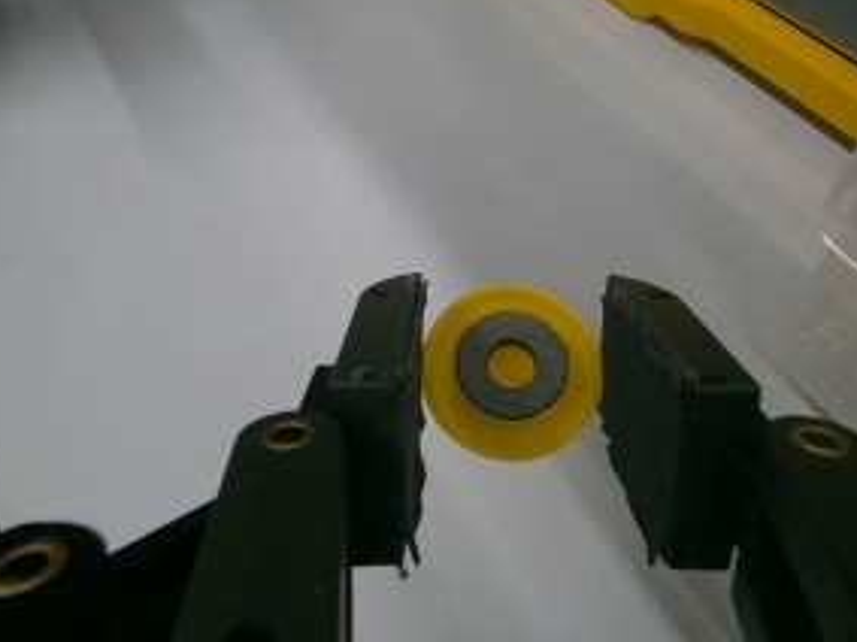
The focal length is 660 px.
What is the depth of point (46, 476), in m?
0.198
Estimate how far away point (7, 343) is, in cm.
22.6
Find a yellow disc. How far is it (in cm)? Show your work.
Position in the image: (504, 437)
Opposite edges: (513, 286), (513, 458)
Size in pixels = 458 - 286 = 172 px
Physical size ≈ 2.3 cm
Distance from the camera = focal length · physical size / size in pixels = 660 · 2.3 / 172 = 8.8 cm
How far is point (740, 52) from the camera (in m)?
0.229
